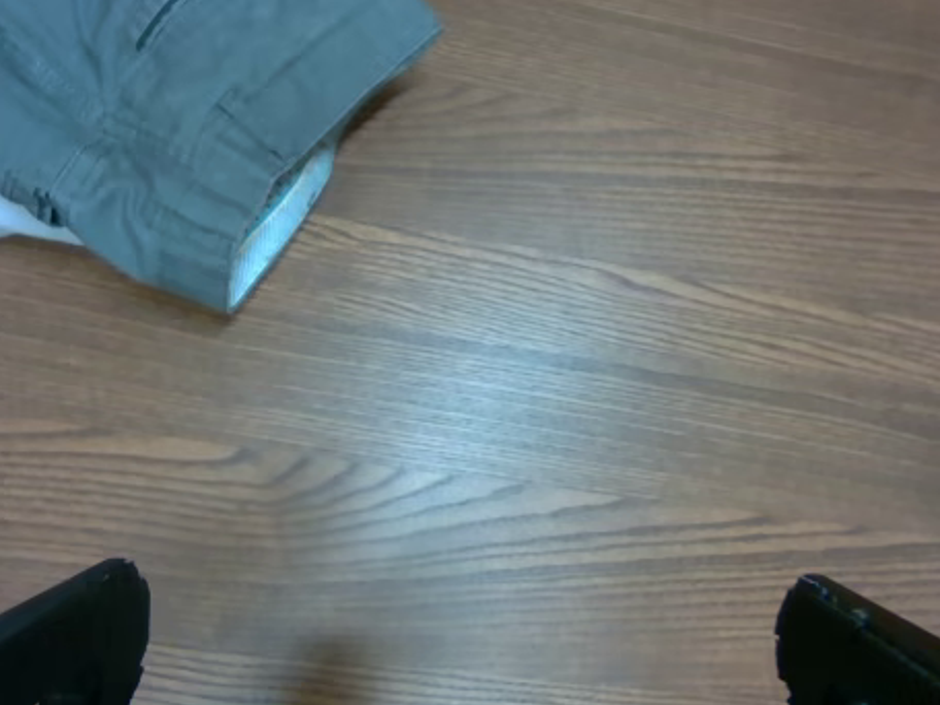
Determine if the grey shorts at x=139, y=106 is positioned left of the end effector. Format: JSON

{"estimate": true}

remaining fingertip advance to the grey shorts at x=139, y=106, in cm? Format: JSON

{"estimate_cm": 30.7}

